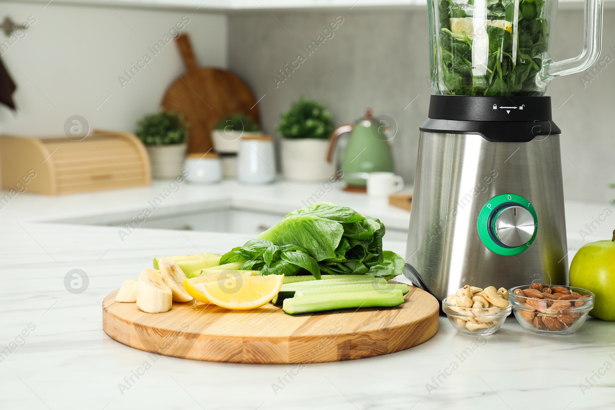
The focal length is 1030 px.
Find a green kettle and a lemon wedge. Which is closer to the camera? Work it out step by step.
Green kettle: pixel (363, 150), depth ≈ 224.8 cm
Lemon wedge: pixel (235, 289), depth ≈ 91.2 cm
Depths: 91.2 < 224.8
Closer: lemon wedge
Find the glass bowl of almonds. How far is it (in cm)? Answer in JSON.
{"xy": [550, 307], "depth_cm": 90.2}
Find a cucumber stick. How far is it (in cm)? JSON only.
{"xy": [342, 301], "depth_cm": 90.9}
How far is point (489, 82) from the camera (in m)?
0.96
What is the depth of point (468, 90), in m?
0.97
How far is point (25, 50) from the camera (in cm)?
214.8
